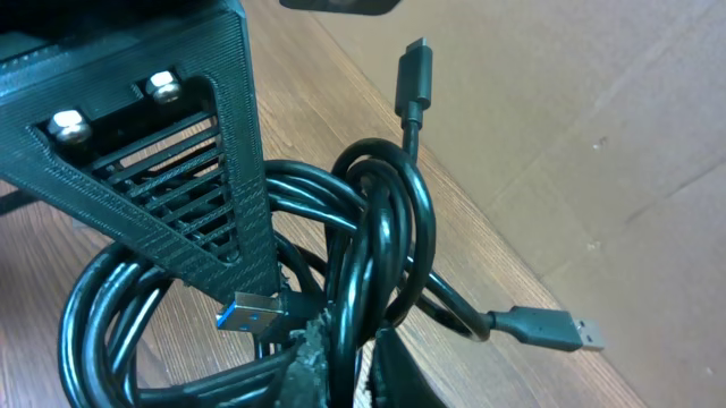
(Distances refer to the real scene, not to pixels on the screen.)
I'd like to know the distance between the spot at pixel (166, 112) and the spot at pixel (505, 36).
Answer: 58.1 centimetres
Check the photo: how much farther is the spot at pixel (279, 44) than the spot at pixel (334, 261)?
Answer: 69.4 centimetres
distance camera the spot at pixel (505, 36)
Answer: 55.3 centimetres
